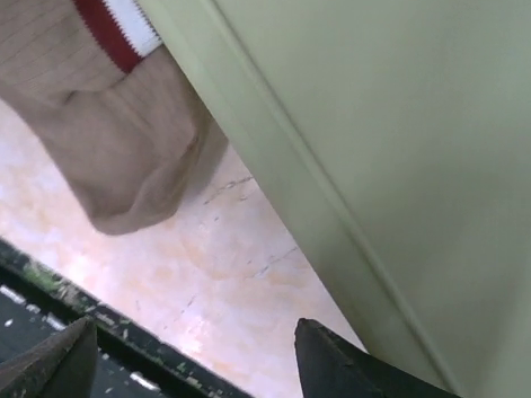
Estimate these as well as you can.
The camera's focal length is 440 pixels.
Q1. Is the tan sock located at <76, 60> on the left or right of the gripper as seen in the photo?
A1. Left

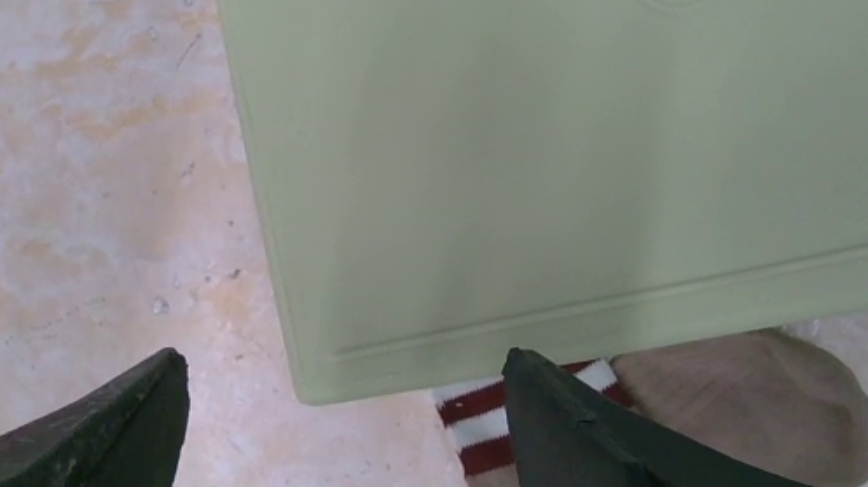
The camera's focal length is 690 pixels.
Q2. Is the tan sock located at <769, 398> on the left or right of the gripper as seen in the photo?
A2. Right

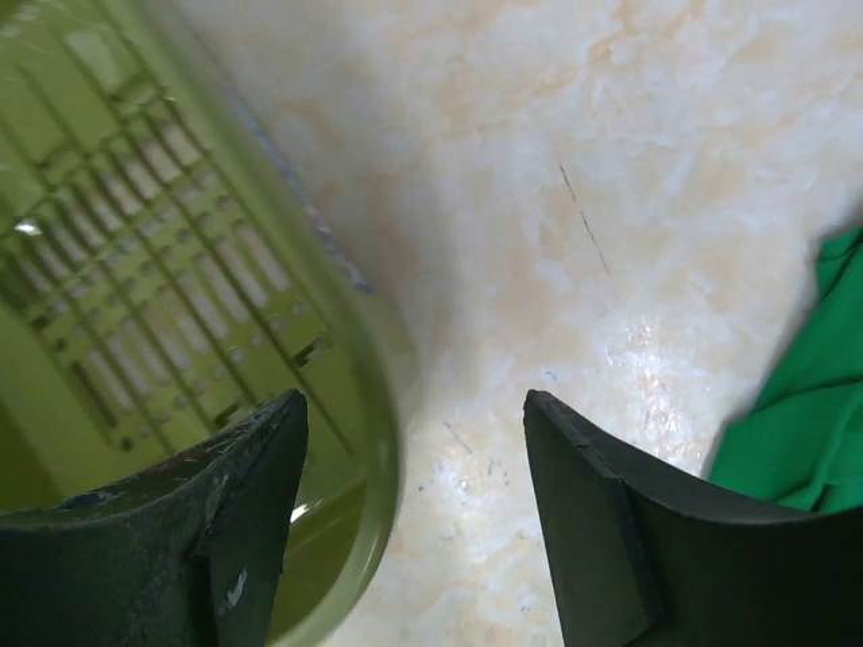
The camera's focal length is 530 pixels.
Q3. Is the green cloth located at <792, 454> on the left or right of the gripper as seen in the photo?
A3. Right

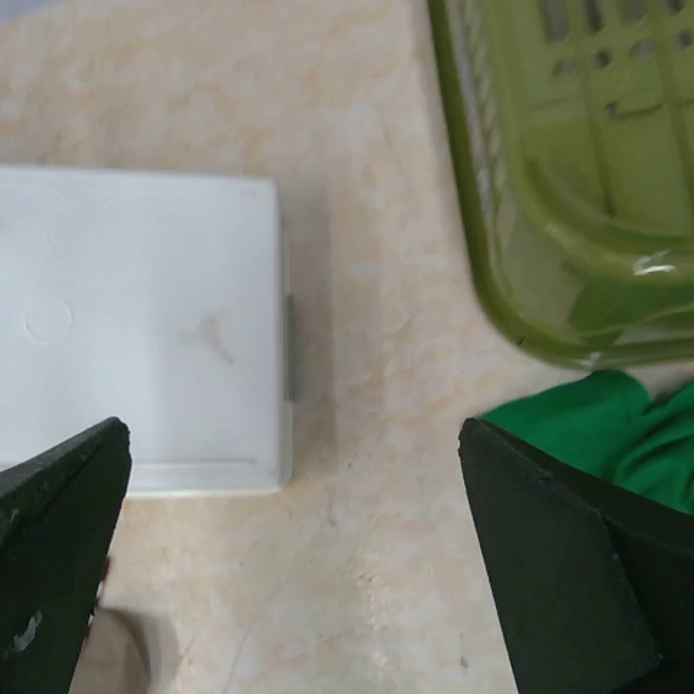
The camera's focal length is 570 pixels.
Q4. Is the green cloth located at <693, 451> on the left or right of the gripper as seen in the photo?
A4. Right

